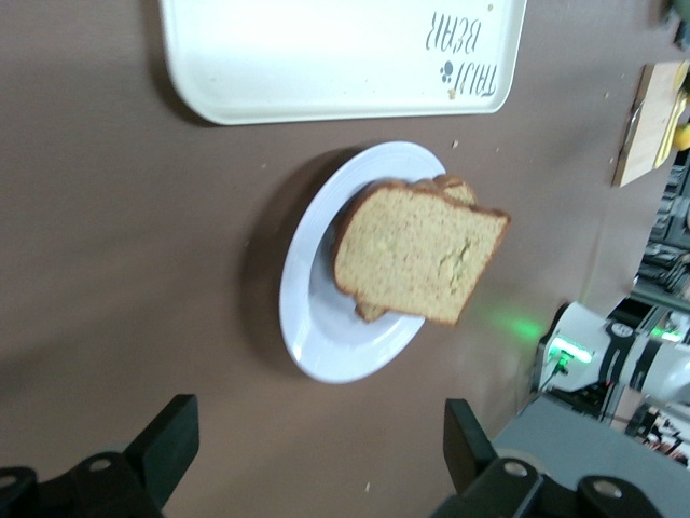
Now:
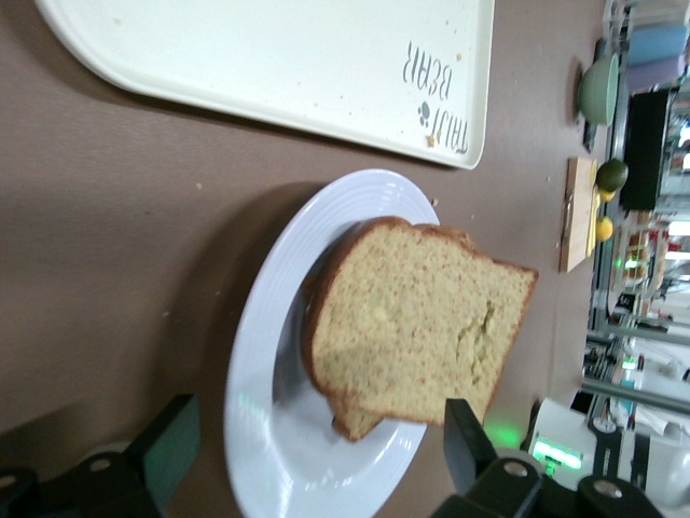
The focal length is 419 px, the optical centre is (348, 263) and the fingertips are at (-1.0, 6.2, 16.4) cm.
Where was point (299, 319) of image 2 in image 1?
[329, 244]
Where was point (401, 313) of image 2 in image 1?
[396, 245]
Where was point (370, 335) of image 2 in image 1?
[374, 258]
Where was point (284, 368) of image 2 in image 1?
[319, 274]
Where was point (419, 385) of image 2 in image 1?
[409, 292]
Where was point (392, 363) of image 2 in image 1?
[390, 276]
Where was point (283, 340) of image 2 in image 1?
[318, 255]
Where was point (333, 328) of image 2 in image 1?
[349, 254]
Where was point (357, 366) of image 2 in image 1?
[365, 277]
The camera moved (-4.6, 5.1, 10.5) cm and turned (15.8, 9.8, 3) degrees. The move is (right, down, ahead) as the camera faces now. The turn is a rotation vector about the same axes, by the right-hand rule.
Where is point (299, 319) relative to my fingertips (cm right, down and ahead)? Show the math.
In image 1: (329, 244)
Lens distortion: small
Without the rotation = (329, 244) rotated by (-15.8, -9.8, -3) degrees = (256, 366)
Disparity in y = 366 - 319 = 47 px
Pixels from centre = 366 - 263 = 103 px
Depth = (focal length * move down - pixels from centre * move ahead) / disparity = (419 * 5.1 - 103 * 10.5) / 47 = (2136.9 - 1081.5) / 47 = 1055.4 / 47 = 22.5 cm
Right of the camera = (x - centre x) * depth / focal length = (299 - 348) * 22.5 / 419 = -2.6 cm
Down from the camera = (y - centre y) * depth / focal length = (319 - 263) * 22.5 / 419 = 3.0 cm
From the fingertips = (right, down, depth) - fingertips = (-2.6, 3.0, 22.5) - (-1.0, 6.2, 16.4) = (-1.6, -3.2, 6.1) cm
Would closing now pinch that exact spot? no
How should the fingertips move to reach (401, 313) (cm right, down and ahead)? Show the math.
In image 1: (396, 245)
Lens distortion: small
Without the rotation = (396, 245) rotated by (-15.8, -9.8, -3) degrees = (326, 362)
Disparity in x = 326 - 401 = -75 px
Pixels from centre = 326 - 348 = -22 px
Depth = (focal length * move right - pixels from centre * move ahead) / disparity = (419 * (-4.6) - (-22) * 10.5) / (-75) = (-1927.4 - (-231)) / (-75) = -1696.4 / (-75) = 22.6 cm
Right of the camera = (x - centre x) * depth / focal length = (401 - 348) * 22.6 / 419 = 2.9 cm
Down from the camera = (y - centre y) * depth / focal length = (313 - 263) * 22.6 / 419 = 2.7 cm
From the fingertips = (right, down, depth) - fingertips = (2.9, 2.7, 22.6) - (-1.0, 6.2, 16.4) = (3.9, -3.5, 6.2) cm
Would closing now pinch that exact spot? no
